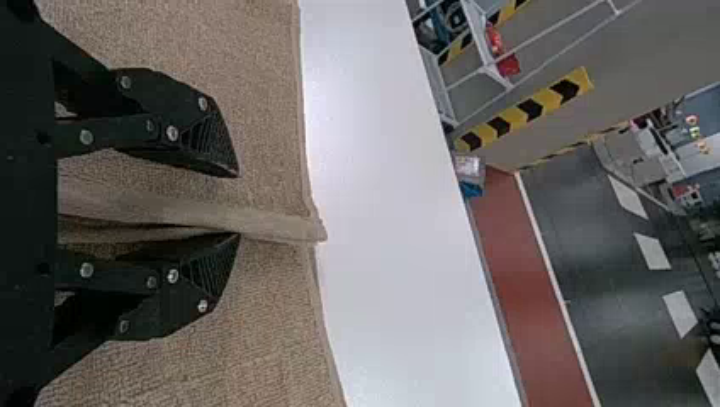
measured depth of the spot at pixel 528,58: 202 centimetres
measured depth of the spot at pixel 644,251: 544 centimetres
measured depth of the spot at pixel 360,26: 43 centimetres
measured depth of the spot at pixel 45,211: 10 centimetres
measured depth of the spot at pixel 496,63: 193 centimetres
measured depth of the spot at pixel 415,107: 44 centimetres
